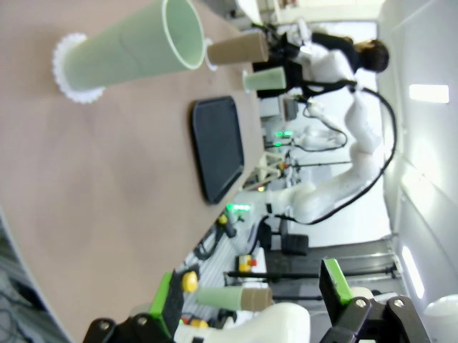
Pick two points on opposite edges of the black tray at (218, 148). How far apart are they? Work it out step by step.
Real size ≈ 26.0 cm
Edges: (211, 100), (225, 193)
Size in pixels = √((225 − 211)² + (193 − 100)²) = 94 px
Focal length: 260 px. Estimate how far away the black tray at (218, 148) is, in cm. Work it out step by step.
Distance = focal length × real size ÷ size in pixels = 260 × 26.0 ÷ 94 = 71.9 cm
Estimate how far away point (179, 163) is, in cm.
53.4
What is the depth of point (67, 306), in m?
0.26
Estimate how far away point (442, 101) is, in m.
1.97
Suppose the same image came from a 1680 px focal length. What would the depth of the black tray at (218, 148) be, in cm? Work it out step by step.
Distance = focal length × real size ÷ size in pixels = 1680 × 26.0 ÷ 94 = 464.7 cm
